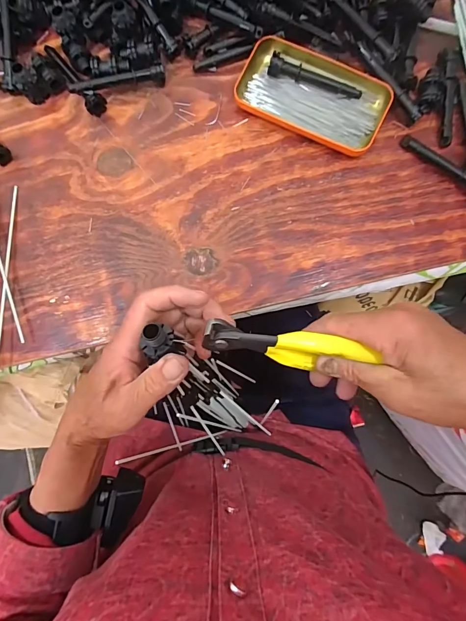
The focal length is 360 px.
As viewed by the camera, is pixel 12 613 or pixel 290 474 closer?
pixel 12 613

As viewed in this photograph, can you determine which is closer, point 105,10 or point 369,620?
point 369,620

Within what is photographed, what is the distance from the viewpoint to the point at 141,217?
368 millimetres

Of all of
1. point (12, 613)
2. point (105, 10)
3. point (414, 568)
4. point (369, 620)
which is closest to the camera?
point (369, 620)

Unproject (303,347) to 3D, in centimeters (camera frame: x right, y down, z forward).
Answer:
(4.9, 2.6, 25.3)

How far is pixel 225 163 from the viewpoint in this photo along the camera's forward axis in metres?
0.37

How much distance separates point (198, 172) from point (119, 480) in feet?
1.02

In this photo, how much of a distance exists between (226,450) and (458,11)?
1.692ft

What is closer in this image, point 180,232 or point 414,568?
point 414,568

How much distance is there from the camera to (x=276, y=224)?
1.190 feet

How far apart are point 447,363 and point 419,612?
13.7cm

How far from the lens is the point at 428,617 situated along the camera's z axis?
195 millimetres

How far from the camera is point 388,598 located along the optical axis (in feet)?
0.66

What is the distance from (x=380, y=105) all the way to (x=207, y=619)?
0.44 m

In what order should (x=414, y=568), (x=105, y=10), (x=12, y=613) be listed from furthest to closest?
(x=105, y=10)
(x=12, y=613)
(x=414, y=568)

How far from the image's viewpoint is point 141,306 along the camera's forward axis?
0.852ft

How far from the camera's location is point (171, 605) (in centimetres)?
20.8

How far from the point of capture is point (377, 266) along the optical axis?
0.35 meters

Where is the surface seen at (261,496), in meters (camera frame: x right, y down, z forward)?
(0.025, 0.163, 0.318)

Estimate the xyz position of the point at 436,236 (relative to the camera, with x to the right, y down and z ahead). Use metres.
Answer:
(0.199, -0.072, 0.355)

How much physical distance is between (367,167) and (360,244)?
0.08 meters

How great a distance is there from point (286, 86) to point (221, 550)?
42.3 centimetres

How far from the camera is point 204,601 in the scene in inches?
8.38
